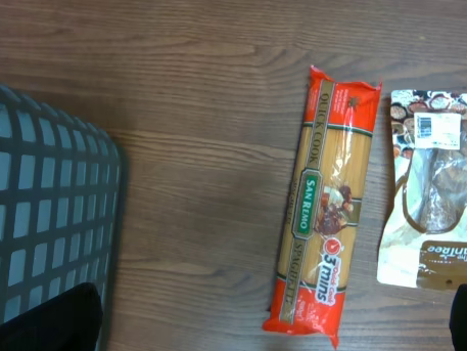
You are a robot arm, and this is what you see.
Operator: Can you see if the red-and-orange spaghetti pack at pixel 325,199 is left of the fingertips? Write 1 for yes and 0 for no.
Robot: 0
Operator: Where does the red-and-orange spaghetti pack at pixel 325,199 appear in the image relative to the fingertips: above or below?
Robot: above
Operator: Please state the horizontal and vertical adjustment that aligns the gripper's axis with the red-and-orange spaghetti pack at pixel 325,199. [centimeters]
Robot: right by 5.9 cm; down by 10.4 cm
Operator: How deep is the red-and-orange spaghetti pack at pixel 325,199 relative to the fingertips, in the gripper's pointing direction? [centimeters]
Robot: roughly 25.3 cm
